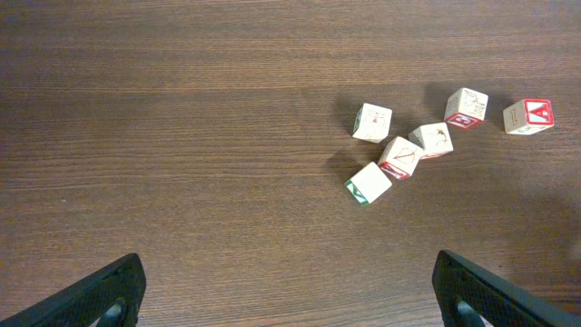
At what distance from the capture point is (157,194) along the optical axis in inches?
12.18

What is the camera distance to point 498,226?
0.316 meters

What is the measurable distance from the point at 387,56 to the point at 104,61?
337 mm

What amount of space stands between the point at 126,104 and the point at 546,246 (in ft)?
1.593

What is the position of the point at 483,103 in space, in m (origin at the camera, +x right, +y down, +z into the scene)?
(0.207, -0.066, 0.314)

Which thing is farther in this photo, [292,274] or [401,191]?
[401,191]

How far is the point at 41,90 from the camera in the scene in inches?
13.08

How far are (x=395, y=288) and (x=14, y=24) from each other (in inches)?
20.75

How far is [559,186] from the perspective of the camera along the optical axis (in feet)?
1.079

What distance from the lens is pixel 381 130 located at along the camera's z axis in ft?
0.995

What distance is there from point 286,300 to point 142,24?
1.177 feet

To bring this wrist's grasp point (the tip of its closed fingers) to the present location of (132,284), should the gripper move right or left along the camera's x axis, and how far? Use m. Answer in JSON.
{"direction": "left", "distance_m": 0.047}

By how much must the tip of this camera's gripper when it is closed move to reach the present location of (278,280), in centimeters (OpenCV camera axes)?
(-1.2, 8.2, 19.9)

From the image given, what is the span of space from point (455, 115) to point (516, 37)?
0.535ft

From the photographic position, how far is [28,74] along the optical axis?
0.336 m

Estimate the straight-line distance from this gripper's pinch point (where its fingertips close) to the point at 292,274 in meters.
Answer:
0.215

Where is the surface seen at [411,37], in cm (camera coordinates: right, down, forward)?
(15.1, -15.9, 36.7)

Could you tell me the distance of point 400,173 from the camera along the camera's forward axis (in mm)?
306

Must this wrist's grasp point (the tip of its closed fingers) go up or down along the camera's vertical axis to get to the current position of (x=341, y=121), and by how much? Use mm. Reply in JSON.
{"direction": "up", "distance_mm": 83}

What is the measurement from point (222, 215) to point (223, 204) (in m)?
0.011

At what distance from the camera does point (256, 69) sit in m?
0.348

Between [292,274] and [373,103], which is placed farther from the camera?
[373,103]

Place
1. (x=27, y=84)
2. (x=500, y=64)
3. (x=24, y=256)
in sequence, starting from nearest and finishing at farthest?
(x=24, y=256) < (x=27, y=84) < (x=500, y=64)

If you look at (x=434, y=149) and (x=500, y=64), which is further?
(x=500, y=64)

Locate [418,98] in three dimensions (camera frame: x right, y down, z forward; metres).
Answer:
(0.151, -0.078, 0.348)

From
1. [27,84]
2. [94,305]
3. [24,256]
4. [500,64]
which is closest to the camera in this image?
[94,305]

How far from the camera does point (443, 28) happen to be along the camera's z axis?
372 millimetres
